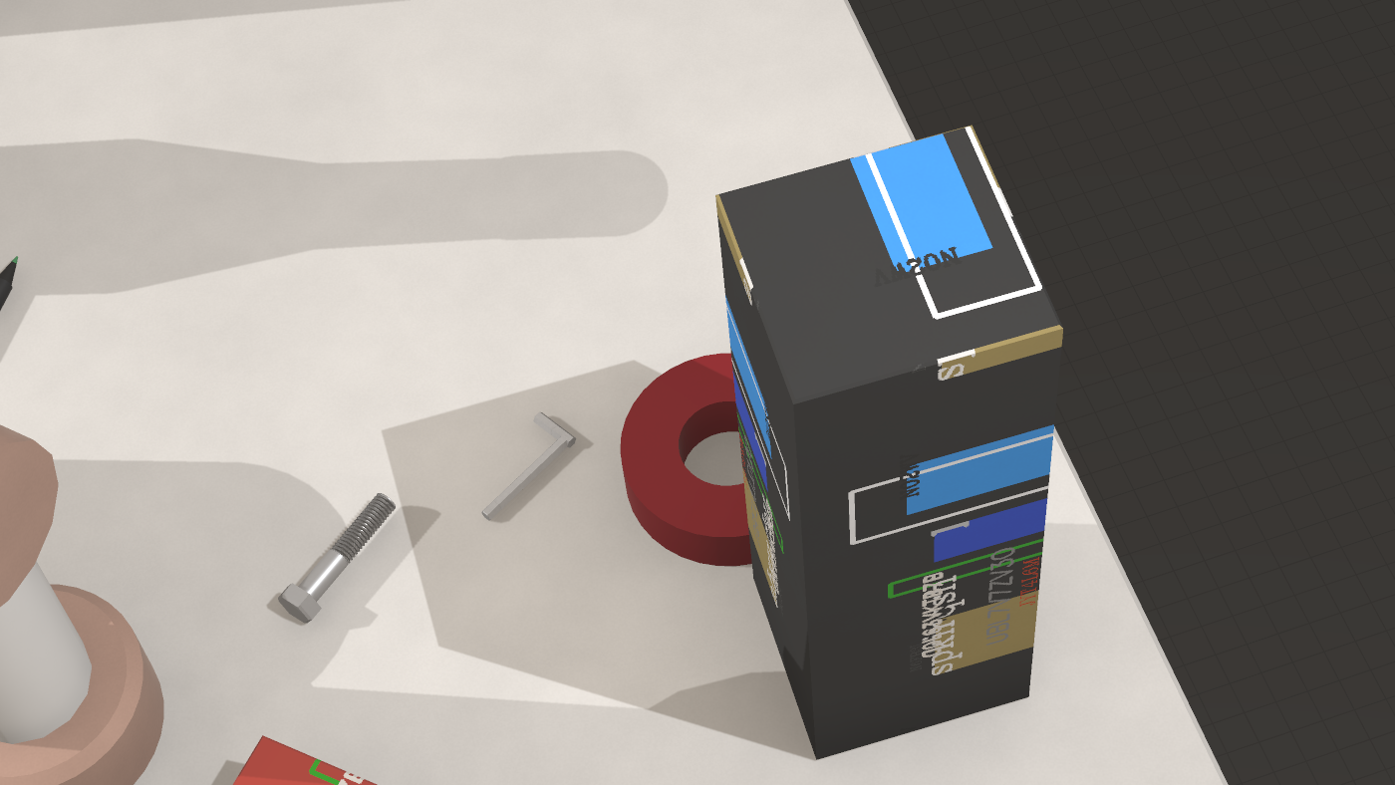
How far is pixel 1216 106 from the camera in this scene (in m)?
1.754

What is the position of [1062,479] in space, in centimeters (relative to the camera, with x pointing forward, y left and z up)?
(85.0, -11.9, -2.8)

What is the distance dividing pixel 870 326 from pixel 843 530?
0.071 metres

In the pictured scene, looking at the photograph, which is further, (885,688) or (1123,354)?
(1123,354)

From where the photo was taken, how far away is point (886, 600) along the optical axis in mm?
728

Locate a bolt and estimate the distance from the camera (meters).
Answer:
(335, 561), 0.840 meters

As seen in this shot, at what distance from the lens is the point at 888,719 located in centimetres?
79.3

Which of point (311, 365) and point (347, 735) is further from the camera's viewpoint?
point (311, 365)

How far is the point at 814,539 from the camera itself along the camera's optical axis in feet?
2.256

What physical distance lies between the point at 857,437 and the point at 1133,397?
3.315 feet

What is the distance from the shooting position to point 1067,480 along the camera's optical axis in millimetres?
850

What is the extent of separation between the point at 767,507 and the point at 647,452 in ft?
0.354

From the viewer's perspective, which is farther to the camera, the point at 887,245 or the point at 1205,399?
the point at 1205,399

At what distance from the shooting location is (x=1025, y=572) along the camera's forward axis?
2.422 feet

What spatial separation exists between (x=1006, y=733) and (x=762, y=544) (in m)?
0.098

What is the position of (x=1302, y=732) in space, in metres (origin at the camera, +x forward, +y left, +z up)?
(1.506, -0.348, -0.196)

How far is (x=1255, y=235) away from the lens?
169.5 cm

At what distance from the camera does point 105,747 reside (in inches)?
30.91
